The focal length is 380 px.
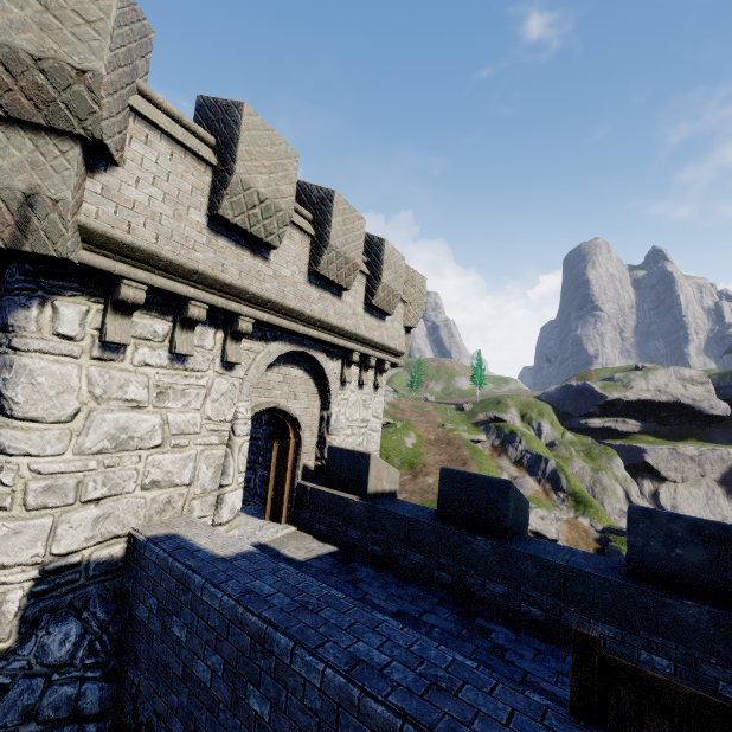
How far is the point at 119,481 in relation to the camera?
5.39m

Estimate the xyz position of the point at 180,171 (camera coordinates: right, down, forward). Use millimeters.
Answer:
(-2670, -2809, 5471)

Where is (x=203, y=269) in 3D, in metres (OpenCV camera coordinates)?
(-2.48, -1.47, 5.79)

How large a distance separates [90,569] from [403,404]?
6944 cm

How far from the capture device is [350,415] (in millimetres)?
10852

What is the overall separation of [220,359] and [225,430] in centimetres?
131

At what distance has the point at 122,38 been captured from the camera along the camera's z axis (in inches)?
171

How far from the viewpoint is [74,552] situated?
4938 mm

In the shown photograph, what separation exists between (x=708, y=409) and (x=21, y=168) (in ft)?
272

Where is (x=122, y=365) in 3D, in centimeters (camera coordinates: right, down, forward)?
(-341, -1, 536)

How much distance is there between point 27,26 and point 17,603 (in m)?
6.25

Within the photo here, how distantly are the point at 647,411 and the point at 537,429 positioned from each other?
19237 millimetres

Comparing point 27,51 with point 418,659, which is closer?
point 418,659

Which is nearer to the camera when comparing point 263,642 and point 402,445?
point 263,642

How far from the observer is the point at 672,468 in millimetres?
59891

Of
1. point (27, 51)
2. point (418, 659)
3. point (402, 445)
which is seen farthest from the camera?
point (402, 445)

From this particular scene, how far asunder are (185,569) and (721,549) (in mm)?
6633

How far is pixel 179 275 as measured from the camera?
220 inches

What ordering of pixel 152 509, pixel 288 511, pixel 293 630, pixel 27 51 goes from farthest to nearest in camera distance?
pixel 288 511, pixel 152 509, pixel 27 51, pixel 293 630

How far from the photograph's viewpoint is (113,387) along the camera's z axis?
17.3ft

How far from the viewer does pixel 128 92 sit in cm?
470

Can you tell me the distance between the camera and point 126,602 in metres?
5.29

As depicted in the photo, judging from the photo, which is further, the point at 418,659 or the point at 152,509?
the point at 152,509
